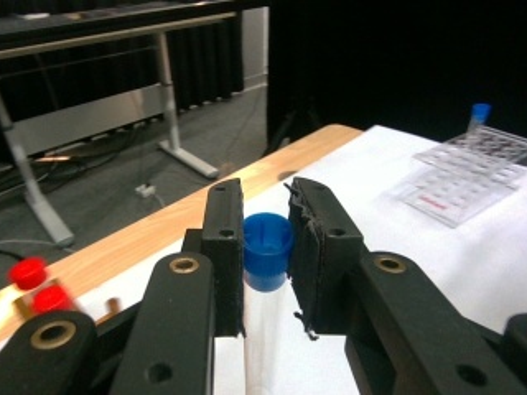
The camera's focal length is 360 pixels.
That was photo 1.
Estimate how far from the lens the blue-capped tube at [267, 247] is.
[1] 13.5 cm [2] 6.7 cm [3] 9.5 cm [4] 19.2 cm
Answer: 3
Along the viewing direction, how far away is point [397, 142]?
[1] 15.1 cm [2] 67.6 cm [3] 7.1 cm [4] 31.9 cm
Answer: 2
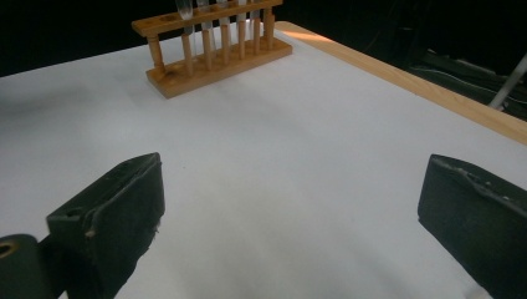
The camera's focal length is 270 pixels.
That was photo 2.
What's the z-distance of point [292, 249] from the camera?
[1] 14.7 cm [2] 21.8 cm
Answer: 2
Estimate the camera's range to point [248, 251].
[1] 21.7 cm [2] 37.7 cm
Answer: 1
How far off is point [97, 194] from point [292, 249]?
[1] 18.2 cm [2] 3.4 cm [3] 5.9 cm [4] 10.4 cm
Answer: 1
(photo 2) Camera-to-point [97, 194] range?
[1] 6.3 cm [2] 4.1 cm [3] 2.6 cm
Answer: 1
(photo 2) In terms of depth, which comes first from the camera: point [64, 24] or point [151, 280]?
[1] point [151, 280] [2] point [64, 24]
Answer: 1
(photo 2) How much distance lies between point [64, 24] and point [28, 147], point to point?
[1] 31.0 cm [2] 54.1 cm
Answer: 1
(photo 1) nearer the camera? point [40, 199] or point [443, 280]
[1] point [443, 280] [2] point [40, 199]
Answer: 1
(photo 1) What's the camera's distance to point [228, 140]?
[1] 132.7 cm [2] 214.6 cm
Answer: 2
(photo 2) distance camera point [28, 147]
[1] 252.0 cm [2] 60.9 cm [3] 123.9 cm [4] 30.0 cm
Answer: 4
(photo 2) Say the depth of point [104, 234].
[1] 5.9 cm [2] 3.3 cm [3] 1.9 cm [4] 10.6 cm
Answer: 1
